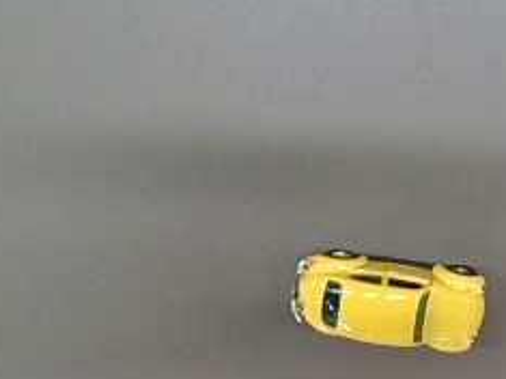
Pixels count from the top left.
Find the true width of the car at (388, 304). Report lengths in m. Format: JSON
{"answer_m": 0.048}
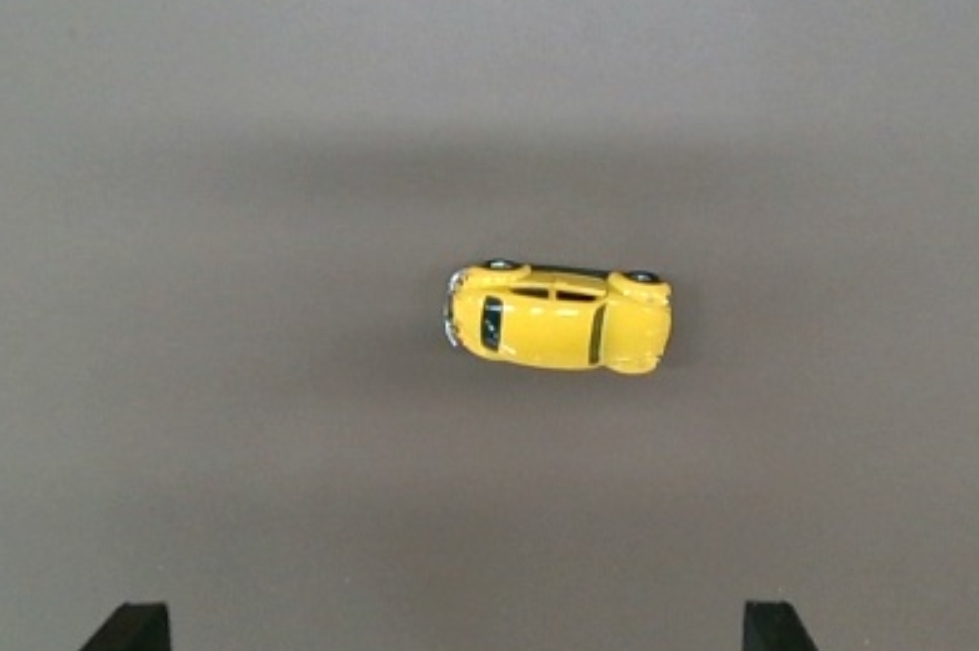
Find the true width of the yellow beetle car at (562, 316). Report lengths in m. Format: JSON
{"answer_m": 0.048}
